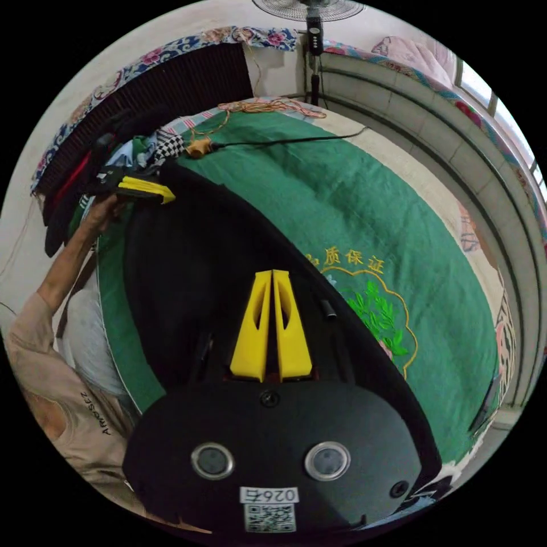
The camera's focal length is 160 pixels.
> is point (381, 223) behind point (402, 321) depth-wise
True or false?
True
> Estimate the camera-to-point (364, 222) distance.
Approx. 28.1 centimeters
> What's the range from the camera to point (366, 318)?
Approx. 23.2 centimeters
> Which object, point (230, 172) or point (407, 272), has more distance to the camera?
Point (230, 172)
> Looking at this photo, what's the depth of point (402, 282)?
Approx. 24.1 centimeters
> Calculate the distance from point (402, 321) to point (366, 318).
Approx. 7.9 centimeters
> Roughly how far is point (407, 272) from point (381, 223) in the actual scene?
Approx. 11.0 centimeters
